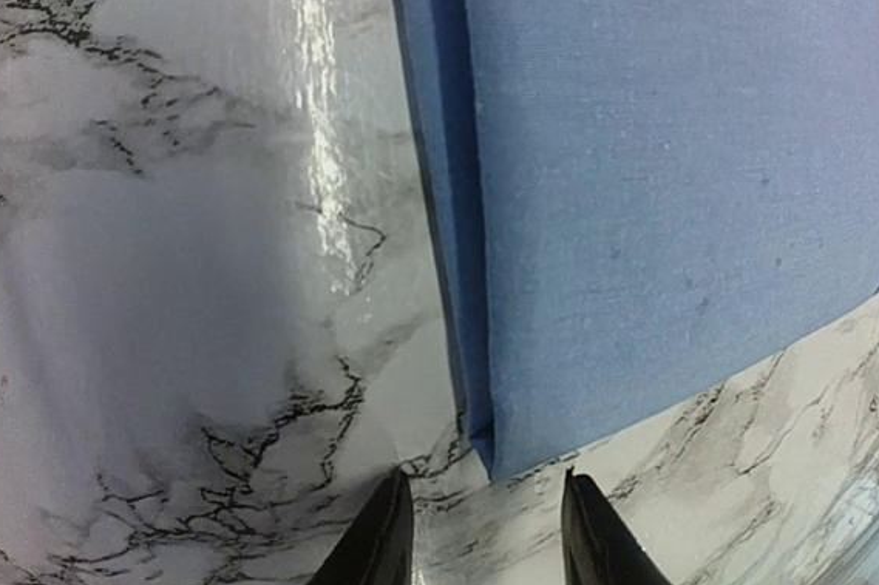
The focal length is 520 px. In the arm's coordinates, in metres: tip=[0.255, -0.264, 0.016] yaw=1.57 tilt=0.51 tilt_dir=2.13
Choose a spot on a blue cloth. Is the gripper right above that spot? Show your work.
Blue cloth: at (705, 48)
Spot straight below the gripper: (468, 476)
Offset right in the picture: about 0.042 m
Offset up in the picture: about 0.086 m
Picture right, in the arm's axes = (cos(yaw), sin(yaw)) = (cos(1.57), sin(1.57)) = (0.001, 1.000)
Picture up, in the arm's axes = (-sin(yaw), cos(yaw)) = (-1.000, 0.001)
Move = offset right * picture right + offset up * picture up = 0.042 * (0.001, 1.000) + 0.086 * (-1.000, 0.001) = (-0.086, 0.042) m
Goal = tip + move = (0.255, -0.264) + (-0.086, 0.042) = (0.169, -0.222) m
Length of the move = sqrt((-0.086)^2 + 0.042^2) = 0.096 m
Lined up (within 0.02 m)? 0.096 >= 0.02, so no
